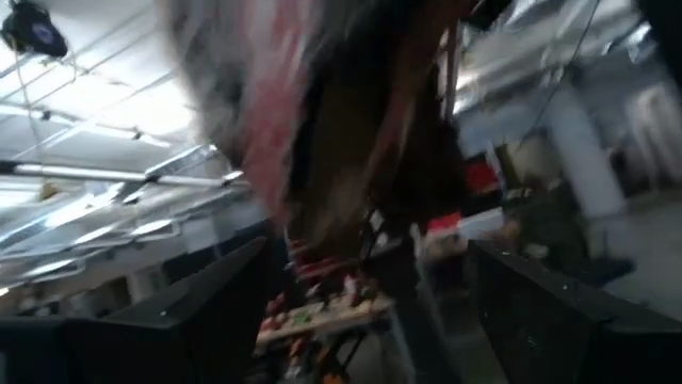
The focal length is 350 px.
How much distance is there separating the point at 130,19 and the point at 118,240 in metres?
3.668

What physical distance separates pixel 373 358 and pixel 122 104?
3.222 meters

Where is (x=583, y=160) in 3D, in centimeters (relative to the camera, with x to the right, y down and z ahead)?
(277.6, -40.2, 394.8)

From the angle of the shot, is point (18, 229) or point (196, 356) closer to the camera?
point (196, 356)

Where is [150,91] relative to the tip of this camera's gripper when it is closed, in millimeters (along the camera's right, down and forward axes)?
(-1683, -924, 2865)

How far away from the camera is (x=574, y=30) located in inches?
160.38

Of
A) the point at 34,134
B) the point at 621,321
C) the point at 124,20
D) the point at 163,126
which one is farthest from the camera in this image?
the point at 163,126

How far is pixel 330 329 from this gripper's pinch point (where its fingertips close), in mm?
2814

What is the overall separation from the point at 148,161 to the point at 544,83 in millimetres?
4851

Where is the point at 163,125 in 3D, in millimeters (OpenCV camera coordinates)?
(-1863, -725, 3554)

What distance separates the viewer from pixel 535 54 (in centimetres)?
419.8

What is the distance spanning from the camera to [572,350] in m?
0.064

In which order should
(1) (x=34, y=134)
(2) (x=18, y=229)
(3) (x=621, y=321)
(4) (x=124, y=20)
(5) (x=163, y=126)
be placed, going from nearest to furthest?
(3) (x=621, y=321) < (4) (x=124, y=20) < (1) (x=34, y=134) < (5) (x=163, y=126) < (2) (x=18, y=229)

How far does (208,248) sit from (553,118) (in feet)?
15.531

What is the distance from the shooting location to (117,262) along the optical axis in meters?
4.853

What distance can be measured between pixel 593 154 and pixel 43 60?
5225 mm

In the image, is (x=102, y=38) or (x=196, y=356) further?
(x=102, y=38)

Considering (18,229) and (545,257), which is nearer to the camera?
(545,257)

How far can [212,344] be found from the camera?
0.066m

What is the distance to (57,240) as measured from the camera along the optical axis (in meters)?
4.761

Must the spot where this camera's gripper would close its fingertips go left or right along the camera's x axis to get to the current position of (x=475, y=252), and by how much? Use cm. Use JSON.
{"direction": "right", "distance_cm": 2.8}

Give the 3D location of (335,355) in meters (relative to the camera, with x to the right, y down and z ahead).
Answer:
(-0.063, 1.238, 2.655)

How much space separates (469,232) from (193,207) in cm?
400.1

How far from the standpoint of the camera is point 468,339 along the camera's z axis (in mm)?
2753

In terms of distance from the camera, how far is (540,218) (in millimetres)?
3209

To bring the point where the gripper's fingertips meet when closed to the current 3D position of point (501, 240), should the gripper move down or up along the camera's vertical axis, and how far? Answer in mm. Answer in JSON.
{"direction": "down", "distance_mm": 279}

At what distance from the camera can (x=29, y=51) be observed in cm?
216.1
